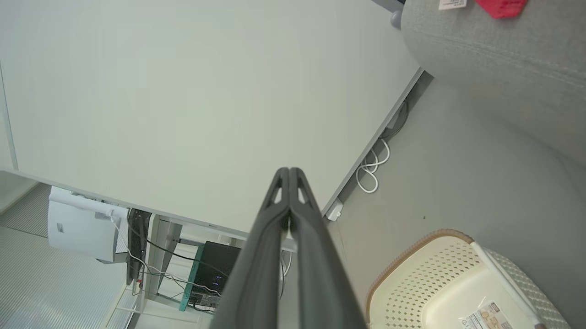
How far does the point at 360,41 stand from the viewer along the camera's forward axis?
62.2 centimetres

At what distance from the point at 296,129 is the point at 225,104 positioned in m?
0.24

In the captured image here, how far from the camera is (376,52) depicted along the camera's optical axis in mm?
640

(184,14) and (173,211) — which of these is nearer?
(184,14)

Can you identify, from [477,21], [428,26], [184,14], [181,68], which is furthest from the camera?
[181,68]

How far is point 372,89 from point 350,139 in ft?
0.59

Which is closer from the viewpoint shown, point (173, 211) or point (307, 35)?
point (307, 35)

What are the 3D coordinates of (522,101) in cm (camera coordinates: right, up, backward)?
(21.2, 5.6, -19.2)

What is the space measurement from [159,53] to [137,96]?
0.15m

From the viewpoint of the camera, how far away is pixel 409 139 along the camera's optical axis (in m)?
0.73

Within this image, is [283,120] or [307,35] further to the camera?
[283,120]

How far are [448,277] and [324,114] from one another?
0.53m

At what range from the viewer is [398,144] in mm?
770

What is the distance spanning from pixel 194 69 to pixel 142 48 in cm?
14.1

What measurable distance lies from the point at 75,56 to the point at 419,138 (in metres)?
1.02

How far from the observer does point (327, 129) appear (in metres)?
0.76

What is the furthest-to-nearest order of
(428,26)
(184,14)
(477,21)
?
(184,14), (428,26), (477,21)

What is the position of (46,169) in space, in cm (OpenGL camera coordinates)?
(-88.6, -2.4, -76.6)

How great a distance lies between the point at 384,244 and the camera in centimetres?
68.5

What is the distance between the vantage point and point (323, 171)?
855 millimetres

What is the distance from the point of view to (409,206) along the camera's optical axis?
0.64m

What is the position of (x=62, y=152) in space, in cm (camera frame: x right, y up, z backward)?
(-78.9, 3.4, -73.8)

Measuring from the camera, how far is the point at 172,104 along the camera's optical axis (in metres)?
0.68
